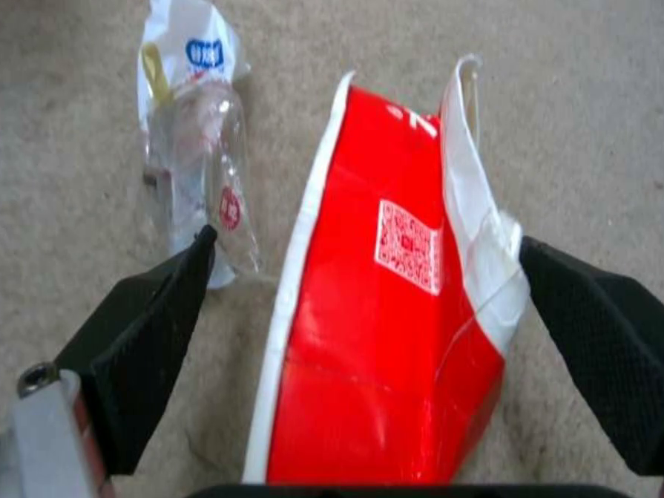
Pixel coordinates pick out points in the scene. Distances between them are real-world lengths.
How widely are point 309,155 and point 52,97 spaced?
127mm

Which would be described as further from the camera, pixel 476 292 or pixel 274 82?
pixel 274 82

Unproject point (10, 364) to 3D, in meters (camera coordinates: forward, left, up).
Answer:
(0.126, 0.111, -0.030)

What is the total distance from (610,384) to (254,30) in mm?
230

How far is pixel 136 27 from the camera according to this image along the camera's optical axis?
21.3 centimetres

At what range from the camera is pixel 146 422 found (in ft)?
0.277

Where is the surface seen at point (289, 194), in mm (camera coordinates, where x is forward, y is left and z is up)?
(179, 21, 20)

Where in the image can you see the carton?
(386, 298)

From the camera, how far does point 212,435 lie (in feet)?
0.416

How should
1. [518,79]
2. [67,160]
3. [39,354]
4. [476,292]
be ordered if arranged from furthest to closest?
[518,79], [67,160], [39,354], [476,292]

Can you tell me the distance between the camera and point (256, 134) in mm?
191

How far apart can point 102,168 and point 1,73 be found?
0.221ft

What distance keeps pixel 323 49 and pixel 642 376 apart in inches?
8.51

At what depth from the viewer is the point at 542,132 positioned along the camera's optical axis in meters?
0.245

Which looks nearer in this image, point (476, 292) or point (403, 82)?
point (476, 292)

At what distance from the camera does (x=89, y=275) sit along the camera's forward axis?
14.3cm

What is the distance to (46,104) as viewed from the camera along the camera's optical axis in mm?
175

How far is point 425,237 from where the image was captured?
5.89 inches
